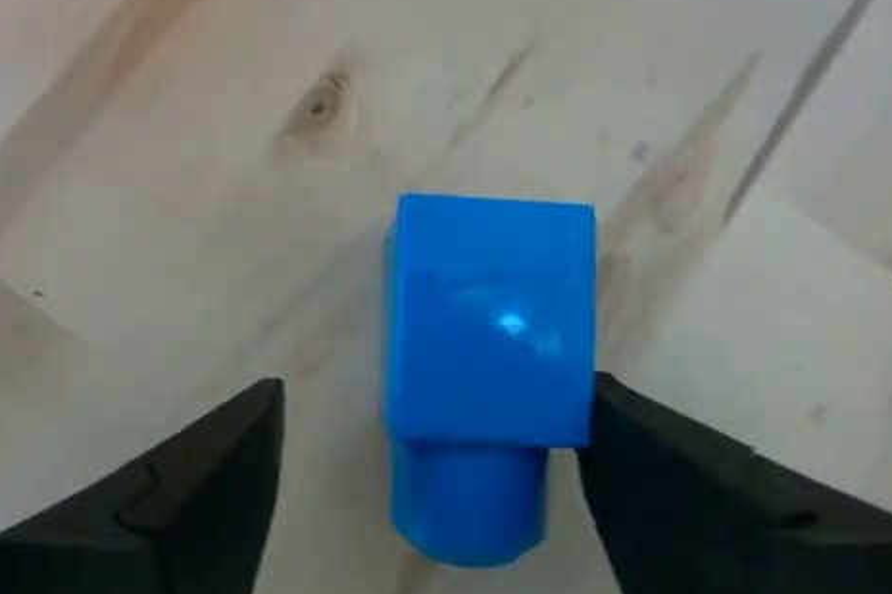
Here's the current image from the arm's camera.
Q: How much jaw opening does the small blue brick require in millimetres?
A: 31 millimetres
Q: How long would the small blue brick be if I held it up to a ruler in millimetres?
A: 57 millimetres
